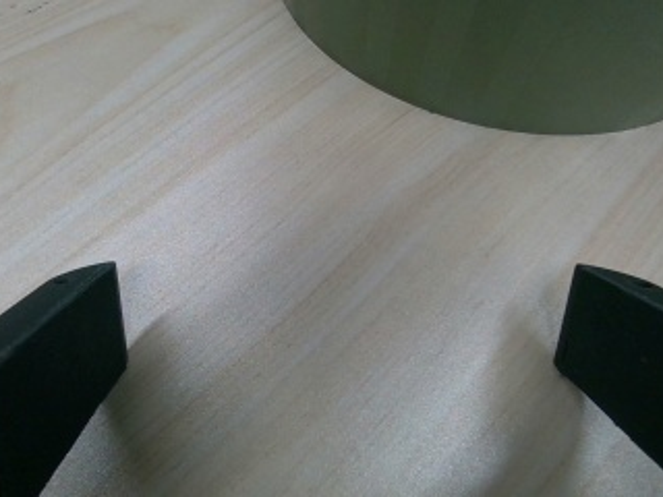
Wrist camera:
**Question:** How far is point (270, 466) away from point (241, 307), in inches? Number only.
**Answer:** 1.3

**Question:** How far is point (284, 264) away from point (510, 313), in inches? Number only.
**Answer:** 2.1

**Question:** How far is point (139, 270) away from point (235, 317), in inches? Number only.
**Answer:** 1.0

